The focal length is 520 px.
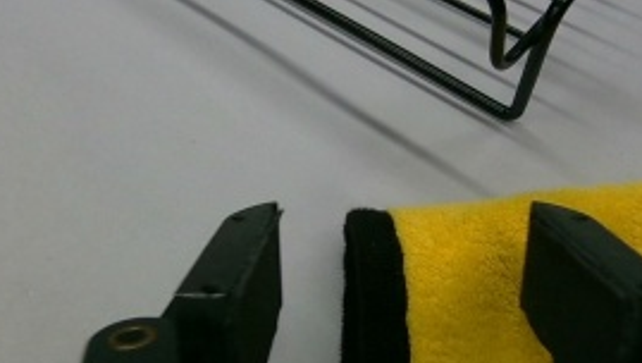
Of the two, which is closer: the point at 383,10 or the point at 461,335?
the point at 461,335

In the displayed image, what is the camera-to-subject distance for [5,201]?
0.156 meters

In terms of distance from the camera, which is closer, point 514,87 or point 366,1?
point 514,87

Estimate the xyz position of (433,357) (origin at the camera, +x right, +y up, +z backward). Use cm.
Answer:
(2.1, -3.3, -9.6)

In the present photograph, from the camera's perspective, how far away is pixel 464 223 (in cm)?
11.8

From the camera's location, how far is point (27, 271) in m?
0.143

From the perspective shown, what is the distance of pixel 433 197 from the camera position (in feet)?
0.471

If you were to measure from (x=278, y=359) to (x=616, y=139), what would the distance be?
115 millimetres

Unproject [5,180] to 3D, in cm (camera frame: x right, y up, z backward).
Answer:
(-9.3, 0.0, -16.1)

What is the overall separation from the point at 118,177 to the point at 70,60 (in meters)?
0.057

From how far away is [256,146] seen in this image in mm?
159

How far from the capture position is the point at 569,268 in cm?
7.7

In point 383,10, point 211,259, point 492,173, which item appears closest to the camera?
point 211,259

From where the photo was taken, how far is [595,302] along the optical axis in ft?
0.230

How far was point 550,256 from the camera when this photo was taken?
0.272 ft

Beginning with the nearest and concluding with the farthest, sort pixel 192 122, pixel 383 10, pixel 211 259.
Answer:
pixel 211 259 < pixel 192 122 < pixel 383 10

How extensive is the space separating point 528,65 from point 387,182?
49 mm

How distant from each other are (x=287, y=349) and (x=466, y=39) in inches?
4.66

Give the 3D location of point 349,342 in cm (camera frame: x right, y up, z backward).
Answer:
(0.7, -3.6, -11.4)

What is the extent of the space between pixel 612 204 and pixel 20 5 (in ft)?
0.710

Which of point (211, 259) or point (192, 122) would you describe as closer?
point (211, 259)

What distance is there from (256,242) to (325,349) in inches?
1.91

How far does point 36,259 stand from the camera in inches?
5.70
